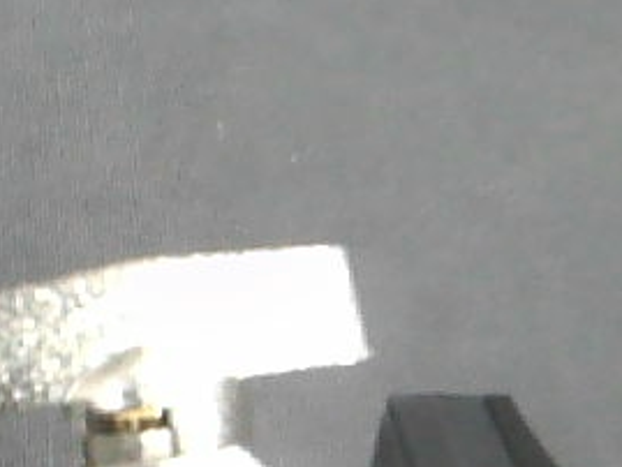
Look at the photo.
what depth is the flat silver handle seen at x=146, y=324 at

The flat silver handle seen at x=146, y=324 is at a depth of 12 centimeters.

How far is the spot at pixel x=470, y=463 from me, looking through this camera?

The range from the camera to the spot at pixel x=470, y=463 is 10 centimeters.

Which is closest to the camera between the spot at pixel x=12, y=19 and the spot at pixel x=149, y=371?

Depth-wise, of the spot at pixel x=12, y=19 and the spot at pixel x=149, y=371, the nearer is the spot at pixel x=149, y=371.

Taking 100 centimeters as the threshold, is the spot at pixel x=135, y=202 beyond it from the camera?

No.

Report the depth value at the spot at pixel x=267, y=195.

The estimated depth of the spot at pixel x=267, y=195 from the camera is 53 centimeters.

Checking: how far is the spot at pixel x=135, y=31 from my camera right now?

From the lens, the spot at pixel x=135, y=31 is about 56 centimeters away.

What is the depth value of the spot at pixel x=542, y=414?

From the lens, the spot at pixel x=542, y=414 is about 49 centimeters away.

